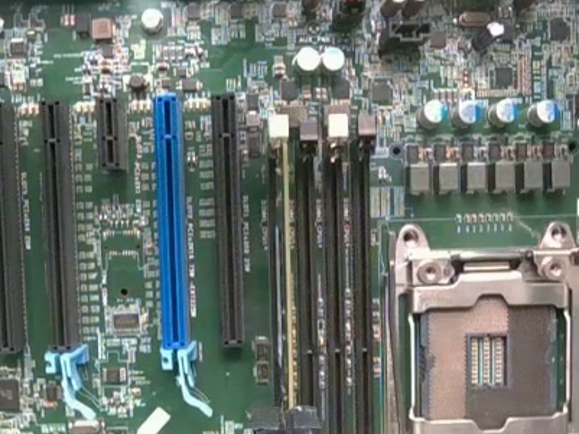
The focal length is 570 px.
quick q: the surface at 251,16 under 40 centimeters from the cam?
yes
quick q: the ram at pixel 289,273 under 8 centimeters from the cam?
no
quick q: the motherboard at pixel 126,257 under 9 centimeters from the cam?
no
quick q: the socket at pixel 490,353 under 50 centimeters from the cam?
yes
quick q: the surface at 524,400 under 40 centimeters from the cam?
yes
